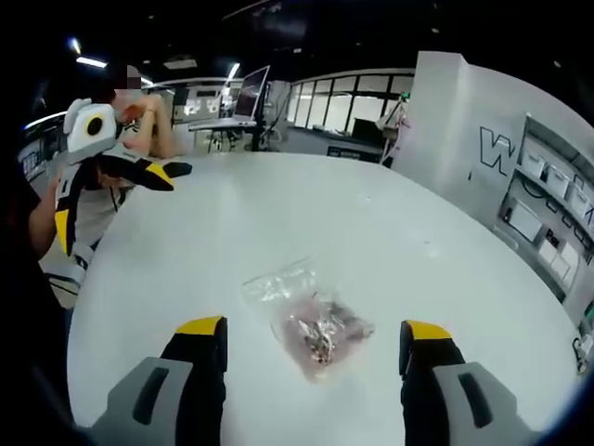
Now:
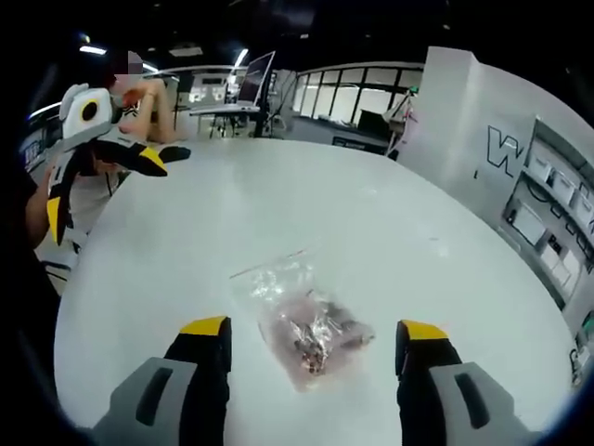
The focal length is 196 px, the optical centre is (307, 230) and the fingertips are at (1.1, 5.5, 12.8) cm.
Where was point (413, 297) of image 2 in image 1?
[409, 296]
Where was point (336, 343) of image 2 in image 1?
[340, 336]
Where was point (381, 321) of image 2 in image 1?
[380, 317]
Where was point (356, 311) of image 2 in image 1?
[356, 309]
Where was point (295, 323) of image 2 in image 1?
[304, 322]
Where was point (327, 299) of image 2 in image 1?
[330, 300]
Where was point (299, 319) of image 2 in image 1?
[307, 318]
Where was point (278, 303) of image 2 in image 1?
[287, 305]
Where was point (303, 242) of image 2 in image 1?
[303, 251]
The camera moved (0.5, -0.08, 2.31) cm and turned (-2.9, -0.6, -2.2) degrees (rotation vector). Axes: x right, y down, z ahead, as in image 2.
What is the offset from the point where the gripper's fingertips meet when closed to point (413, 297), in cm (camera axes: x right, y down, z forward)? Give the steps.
In image 1: (409, 296)
Lens distortion: too large to triangulate
Depth ≈ 20.5 cm
Right of the camera ≈ 12.9 cm
Down from the camera ≈ 8.2 cm
From the fingertips = (right, down, depth) - fingertips = (12.9, 8.2, 20.5) - (1.1, 5.5, 12.8) = (11.8, 2.7, 7.7) cm
Between the fingers? no
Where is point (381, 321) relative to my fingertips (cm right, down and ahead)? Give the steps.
In image 1: (380, 317)
Lens distortion: too large to triangulate
Depth ≈ 17.2 cm
Right of the camera ≈ 7.4 cm
Down from the camera ≈ 9.0 cm
From the fingertips = (right, down, depth) - fingertips = (7.4, 9.0, 17.2) - (1.1, 5.5, 12.8) = (6.3, 3.5, 4.4) cm
Between the fingers? no
